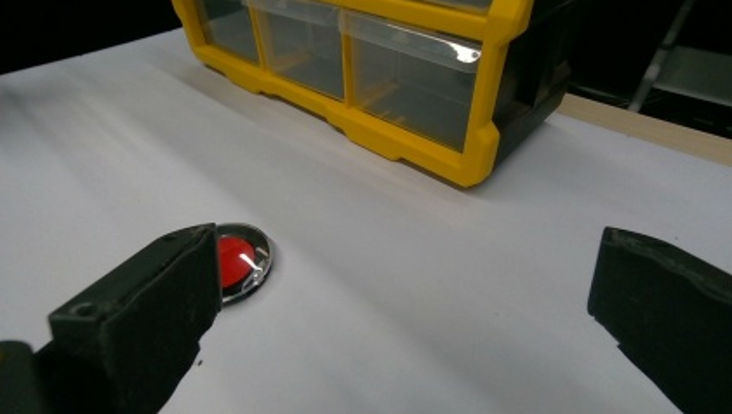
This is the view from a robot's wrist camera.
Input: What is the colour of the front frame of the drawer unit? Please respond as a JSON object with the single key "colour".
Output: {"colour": "yellow"}
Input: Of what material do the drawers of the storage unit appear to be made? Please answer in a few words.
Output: Transparent plastic
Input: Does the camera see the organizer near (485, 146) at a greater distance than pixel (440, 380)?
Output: yep
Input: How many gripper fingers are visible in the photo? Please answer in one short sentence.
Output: Two gripper fingers are visible.
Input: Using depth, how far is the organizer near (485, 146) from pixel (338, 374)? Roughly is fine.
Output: 0.16 metres
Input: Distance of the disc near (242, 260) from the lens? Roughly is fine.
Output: 0.23 metres
